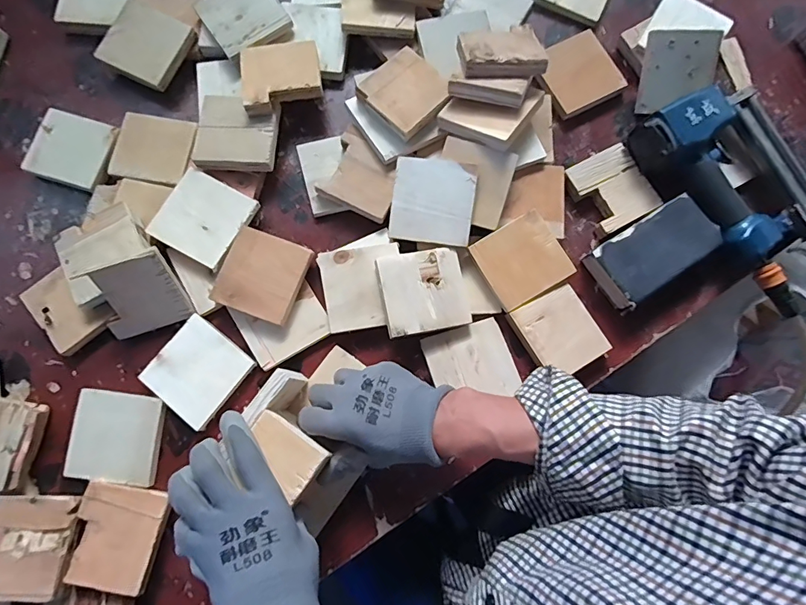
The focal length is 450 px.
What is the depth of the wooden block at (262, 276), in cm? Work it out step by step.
Edges: (276, 236), (246, 314)
Physical size ≈ 9.1 cm
Size in the image = √((276 - 246)² + (314 - 236)²) = 84 px
Distance from the camera = focal length · physical size / size in the image = 450 · 9.1 / 84 = 48.8 cm
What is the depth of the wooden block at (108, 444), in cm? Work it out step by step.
Edges: (70, 431), (161, 444)
Physical size ≈ 9.7 cm
Size in the image = √((161 - 70)² + (444 - 431)²) = 92 px
Distance from the camera = focal length · physical size / size in the image = 450 · 9.7 / 92 = 47.4 cm
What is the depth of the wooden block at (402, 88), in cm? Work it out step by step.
Edges: (378, 67), (434, 117)
Physical size ≈ 8.6 cm
Size in the image = √((434 - 378)² + (117 - 67)²) = 75 px
Distance from the camera = focal length · physical size / size in the image = 450 · 8.6 / 75 = 51.6 cm
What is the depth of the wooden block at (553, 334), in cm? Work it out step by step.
Edges: (536, 298), (582, 368)
Physical size ≈ 9.3 cm
Size in the image = √((582 - 536)² + (368 - 298)²) = 84 px
Distance from the camera = focal length · physical size / size in the image = 450 · 9.3 / 84 = 49.8 cm
